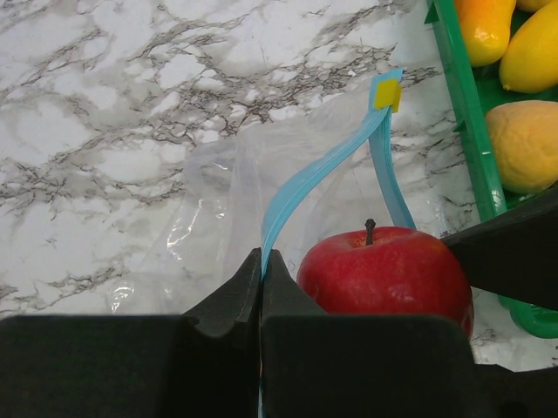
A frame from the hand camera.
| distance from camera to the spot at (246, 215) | 14.3 in. |
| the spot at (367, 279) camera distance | 5.0 in. |
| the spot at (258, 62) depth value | 15.4 in. |
